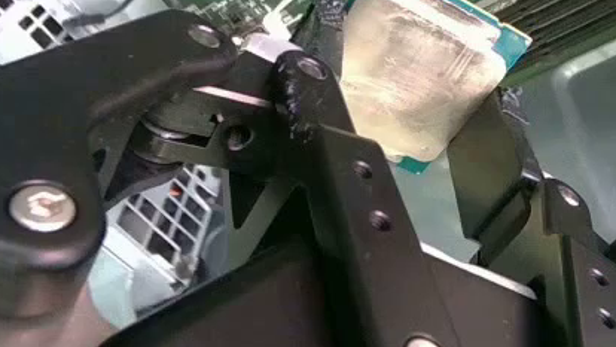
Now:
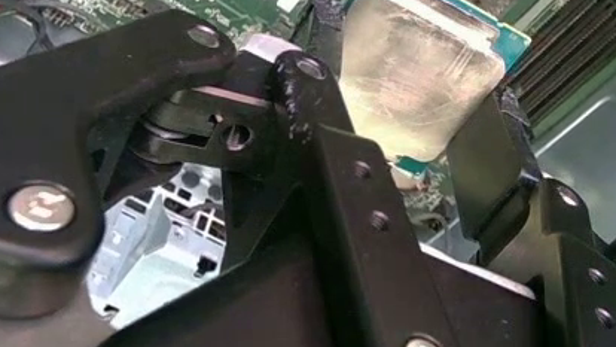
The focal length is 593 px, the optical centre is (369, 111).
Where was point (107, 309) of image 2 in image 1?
hidden
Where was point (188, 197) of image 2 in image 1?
hidden
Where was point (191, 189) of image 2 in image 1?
hidden
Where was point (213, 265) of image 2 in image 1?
hidden
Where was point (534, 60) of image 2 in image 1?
hidden
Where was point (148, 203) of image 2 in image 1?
hidden
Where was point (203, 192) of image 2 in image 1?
hidden
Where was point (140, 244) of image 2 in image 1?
hidden
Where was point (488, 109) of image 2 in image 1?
on the gripper
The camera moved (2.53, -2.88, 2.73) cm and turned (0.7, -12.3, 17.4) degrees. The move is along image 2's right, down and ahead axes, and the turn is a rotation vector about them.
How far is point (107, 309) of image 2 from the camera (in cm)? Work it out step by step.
In image 1: hidden, so can't triangulate
Depth by eye ≈ 26.6 cm
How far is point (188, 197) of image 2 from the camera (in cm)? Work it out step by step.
In image 1: hidden, so can't triangulate
Depth by eye ≈ 33.4 cm
